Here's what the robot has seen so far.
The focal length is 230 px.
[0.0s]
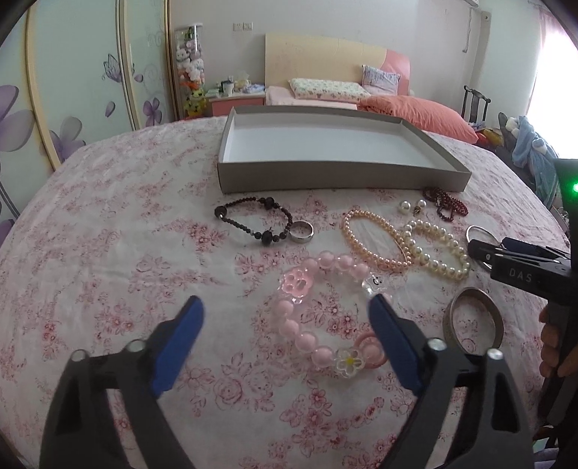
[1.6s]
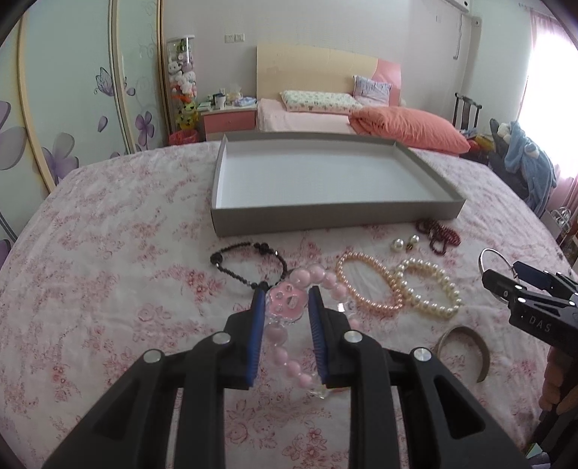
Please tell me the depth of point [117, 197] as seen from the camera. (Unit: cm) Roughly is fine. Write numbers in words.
Twenty-seven centimetres

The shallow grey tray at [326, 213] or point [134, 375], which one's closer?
Point [134, 375]

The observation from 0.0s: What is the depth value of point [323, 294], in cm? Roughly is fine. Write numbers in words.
Fifteen centimetres

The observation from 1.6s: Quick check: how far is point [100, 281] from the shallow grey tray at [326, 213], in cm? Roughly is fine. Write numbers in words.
Twenty-four centimetres

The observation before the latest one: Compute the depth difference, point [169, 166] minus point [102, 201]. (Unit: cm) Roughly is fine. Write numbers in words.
Five centimetres

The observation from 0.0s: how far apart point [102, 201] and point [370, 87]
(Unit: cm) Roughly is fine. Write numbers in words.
Two hundred twenty-eight centimetres

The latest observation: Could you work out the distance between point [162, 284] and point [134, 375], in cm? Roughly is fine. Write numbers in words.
Fourteen centimetres

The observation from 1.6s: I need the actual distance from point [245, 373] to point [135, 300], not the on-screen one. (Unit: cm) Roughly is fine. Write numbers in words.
Sixteen centimetres

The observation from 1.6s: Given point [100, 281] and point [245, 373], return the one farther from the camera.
Point [100, 281]

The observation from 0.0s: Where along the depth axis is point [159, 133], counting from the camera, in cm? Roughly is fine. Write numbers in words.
Thirty-five centimetres

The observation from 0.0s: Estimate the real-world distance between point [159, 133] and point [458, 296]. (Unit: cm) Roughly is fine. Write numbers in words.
Forty-nine centimetres

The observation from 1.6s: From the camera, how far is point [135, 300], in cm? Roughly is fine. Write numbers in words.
Sixteen centimetres

